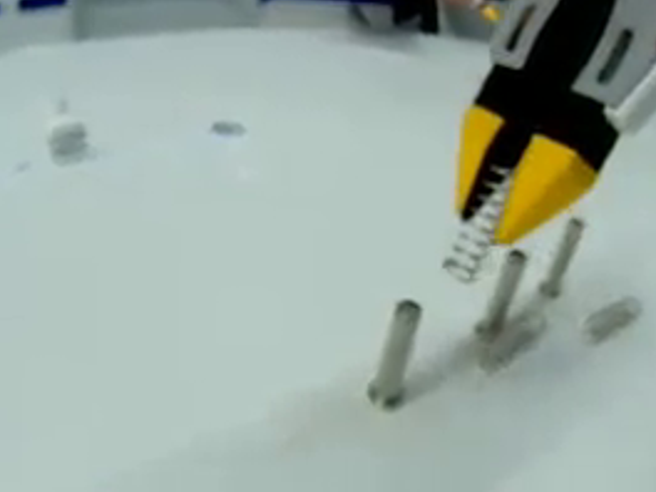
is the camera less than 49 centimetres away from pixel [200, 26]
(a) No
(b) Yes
a
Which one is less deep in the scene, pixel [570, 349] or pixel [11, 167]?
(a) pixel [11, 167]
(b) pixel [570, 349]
b
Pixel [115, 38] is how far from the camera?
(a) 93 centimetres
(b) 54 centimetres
a
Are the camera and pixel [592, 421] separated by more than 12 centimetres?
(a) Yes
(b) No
a
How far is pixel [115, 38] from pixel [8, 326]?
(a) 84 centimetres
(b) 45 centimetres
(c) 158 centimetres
a
